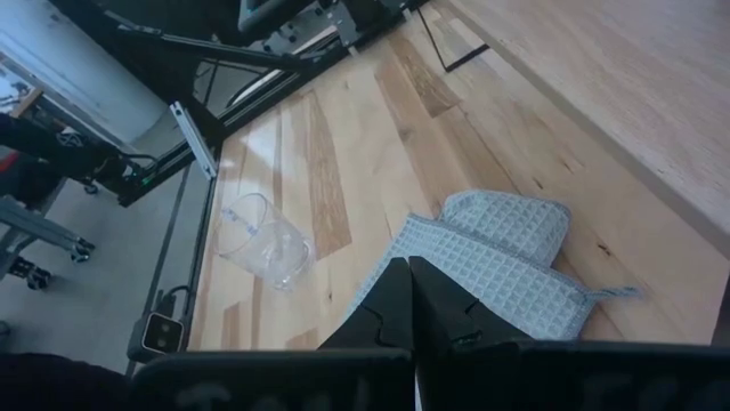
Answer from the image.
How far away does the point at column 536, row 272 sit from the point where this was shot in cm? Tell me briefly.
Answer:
The point at column 536, row 272 has a depth from the camera of 24.4 centimeters.
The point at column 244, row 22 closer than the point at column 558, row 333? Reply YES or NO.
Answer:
NO
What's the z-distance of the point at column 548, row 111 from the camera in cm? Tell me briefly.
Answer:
From the lens, the point at column 548, row 111 is about 35.5 centimeters away.
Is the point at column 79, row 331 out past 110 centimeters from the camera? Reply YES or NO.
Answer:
YES
